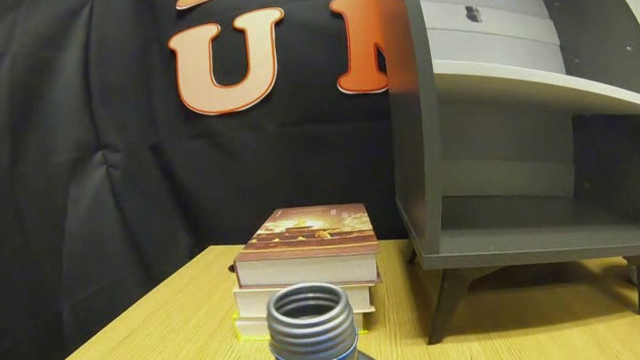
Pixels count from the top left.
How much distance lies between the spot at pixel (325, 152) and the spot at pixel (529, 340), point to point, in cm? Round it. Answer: Around 61 centimeters, point to point.
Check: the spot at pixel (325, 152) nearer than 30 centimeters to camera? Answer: no
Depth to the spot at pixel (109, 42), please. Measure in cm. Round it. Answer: Looks like 79 centimeters.
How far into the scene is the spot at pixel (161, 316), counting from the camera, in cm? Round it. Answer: Its depth is about 44 centimeters.
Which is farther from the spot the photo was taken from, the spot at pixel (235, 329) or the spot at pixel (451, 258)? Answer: That's the spot at pixel (235, 329).
